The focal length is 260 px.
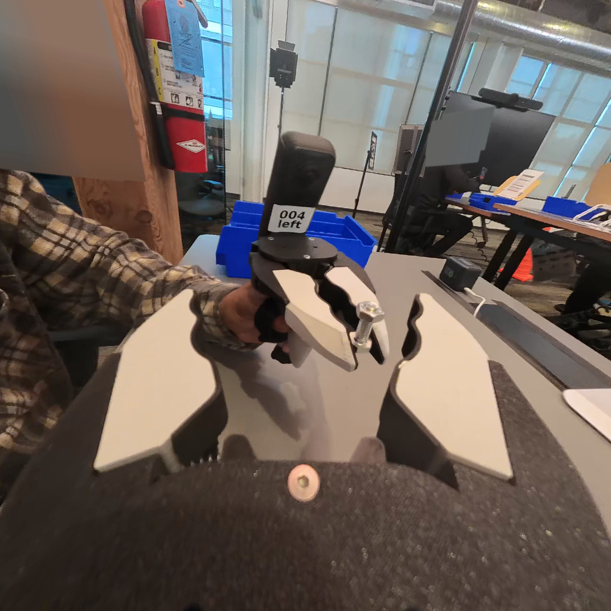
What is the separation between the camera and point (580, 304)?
6.394ft

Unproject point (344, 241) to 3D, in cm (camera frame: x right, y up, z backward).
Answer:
(7.1, 11.7, -46.5)

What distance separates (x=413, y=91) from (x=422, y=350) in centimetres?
597.0

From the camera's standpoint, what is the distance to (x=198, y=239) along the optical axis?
638 mm

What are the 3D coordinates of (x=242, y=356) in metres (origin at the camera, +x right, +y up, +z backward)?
(-0.079, -0.064, -0.322)

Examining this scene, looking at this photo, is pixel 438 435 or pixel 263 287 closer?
pixel 438 435

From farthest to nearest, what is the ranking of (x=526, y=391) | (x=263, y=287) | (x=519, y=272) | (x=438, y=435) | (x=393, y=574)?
(x=519, y=272) → (x=526, y=391) → (x=263, y=287) → (x=438, y=435) → (x=393, y=574)

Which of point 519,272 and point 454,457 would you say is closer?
point 454,457

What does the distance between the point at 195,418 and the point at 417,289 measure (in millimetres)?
584

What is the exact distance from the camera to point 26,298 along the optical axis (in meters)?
0.270

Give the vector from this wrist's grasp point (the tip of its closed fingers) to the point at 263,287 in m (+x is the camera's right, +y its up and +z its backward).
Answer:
(-0.030, 0.003, -0.038)

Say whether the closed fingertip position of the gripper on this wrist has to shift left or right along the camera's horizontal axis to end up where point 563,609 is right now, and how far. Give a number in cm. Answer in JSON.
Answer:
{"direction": "right", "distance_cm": 3.9}

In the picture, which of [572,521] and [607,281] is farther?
[607,281]

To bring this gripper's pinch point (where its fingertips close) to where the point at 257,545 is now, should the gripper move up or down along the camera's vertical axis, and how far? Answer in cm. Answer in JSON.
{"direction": "down", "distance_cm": 4.8}

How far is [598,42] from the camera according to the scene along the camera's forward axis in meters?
3.549

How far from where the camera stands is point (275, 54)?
2697mm

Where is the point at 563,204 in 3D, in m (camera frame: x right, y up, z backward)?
(1.834, 0.721, -1.823)

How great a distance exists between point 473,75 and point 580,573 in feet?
21.102

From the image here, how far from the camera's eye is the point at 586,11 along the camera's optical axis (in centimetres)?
346.1

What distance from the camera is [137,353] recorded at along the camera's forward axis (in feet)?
0.271

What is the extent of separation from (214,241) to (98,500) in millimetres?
652

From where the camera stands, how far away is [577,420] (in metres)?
0.312

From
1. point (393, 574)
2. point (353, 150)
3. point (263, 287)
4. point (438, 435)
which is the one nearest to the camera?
point (393, 574)

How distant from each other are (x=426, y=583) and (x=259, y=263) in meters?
0.187

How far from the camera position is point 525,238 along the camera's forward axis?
2.079 meters

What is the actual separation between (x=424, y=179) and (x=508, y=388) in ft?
8.365

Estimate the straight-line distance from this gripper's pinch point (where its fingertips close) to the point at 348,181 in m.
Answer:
5.424
